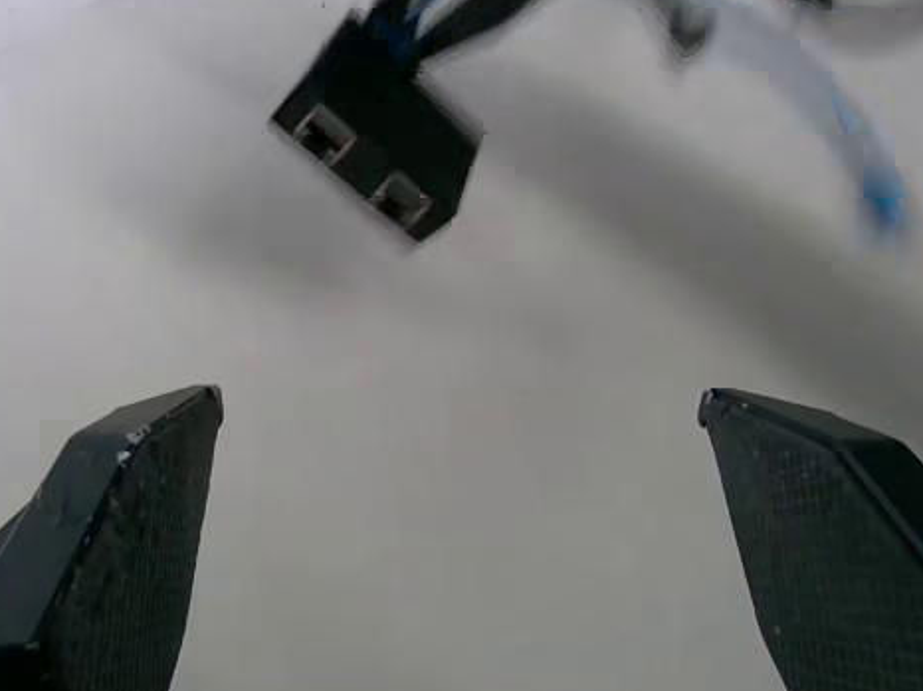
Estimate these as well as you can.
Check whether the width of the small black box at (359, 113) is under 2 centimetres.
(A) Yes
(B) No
B
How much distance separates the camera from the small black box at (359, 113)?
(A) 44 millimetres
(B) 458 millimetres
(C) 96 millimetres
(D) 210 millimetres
D
